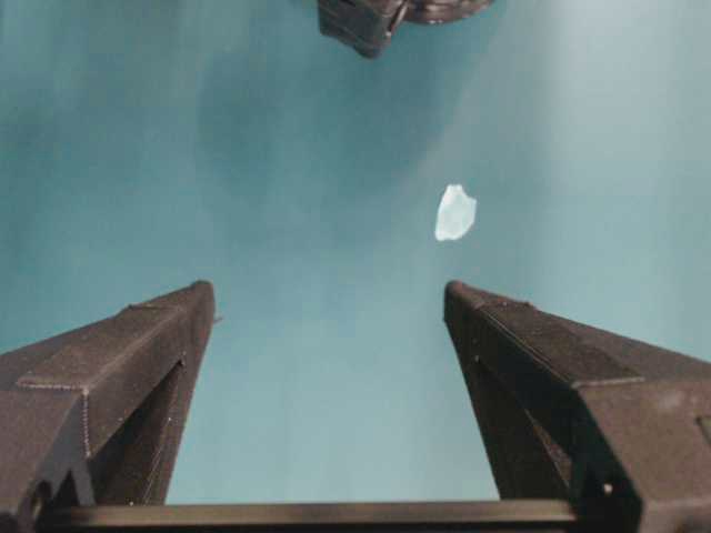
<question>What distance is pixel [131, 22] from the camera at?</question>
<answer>Its depth is about 0.238 metres.</answer>
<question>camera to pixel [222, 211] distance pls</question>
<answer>0.233 metres or so.</answer>
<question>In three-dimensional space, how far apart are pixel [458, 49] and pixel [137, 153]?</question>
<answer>About 0.113 metres apart.</answer>
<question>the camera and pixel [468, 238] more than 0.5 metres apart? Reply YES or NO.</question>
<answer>NO</answer>
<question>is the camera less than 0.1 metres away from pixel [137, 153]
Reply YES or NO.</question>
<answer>NO</answer>
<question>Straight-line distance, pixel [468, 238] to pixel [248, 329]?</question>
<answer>I'd say 0.078 metres.</answer>
